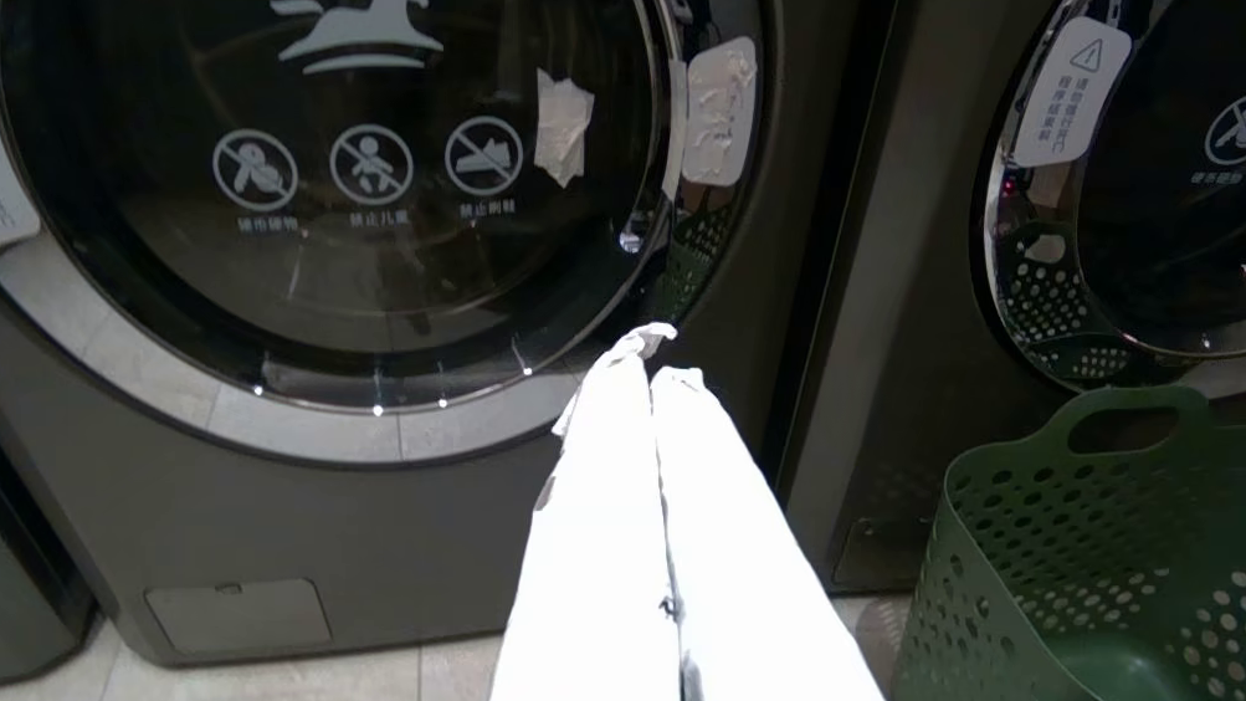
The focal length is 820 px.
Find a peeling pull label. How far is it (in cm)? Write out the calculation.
Position in the image: (724, 70)
Edge pixels: (715, 185), (724, 43)
Apparent size = √((724 - 715)² + (185 - 43)²) = 142 px
True size ≈ 9.6 cm
Distance = focal length · true size / apparent size = 820 · 9.6 / 142 = 55.4 cm
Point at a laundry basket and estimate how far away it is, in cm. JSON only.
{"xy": [1138, 632], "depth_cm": 88.2}
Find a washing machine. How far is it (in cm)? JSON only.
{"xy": [277, 209], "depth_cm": 55.9}
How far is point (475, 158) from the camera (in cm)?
55.9
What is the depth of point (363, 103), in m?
0.521
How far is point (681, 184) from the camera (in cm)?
58.9
